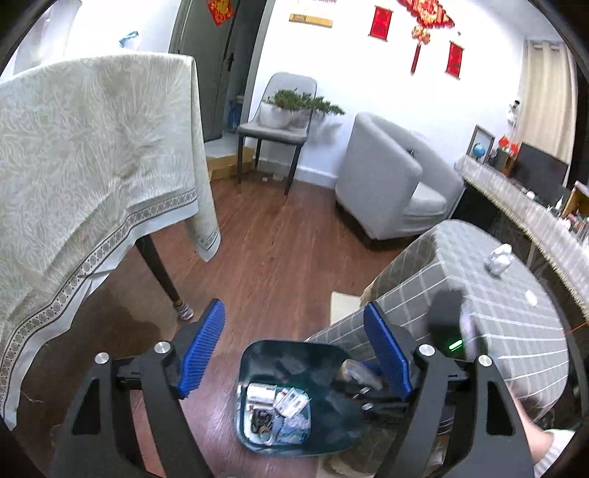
The spot at pixel (299, 291) is how far from the dark teal trash bin at (294, 349)? Use a full sentence.
The distance of the dark teal trash bin at (294, 349) from the spot at pixel (299, 291) is about 0.458 metres.
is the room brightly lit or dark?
it's fairly bright, with the white walls well lit.
Compare the spot at pixel (210, 253) with the spot at pixel (182, 230): which one is closer to the camera? Use a full sentence.
Comparing the spot at pixel (210, 253) and the spot at pixel (182, 230), the smaller distance from the camera belongs to the spot at pixel (210, 253).
Which is the closer of the two, the dark teal trash bin at (294, 349) or the spot at pixel (224, 61)? Use a full sentence.
From the camera's viewpoint, the closer of the dark teal trash bin at (294, 349) and the spot at pixel (224, 61) is the dark teal trash bin at (294, 349).
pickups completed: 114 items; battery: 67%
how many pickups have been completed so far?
114 items have been picked up so far.
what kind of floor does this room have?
it has a reddish-brown wood-look floor.
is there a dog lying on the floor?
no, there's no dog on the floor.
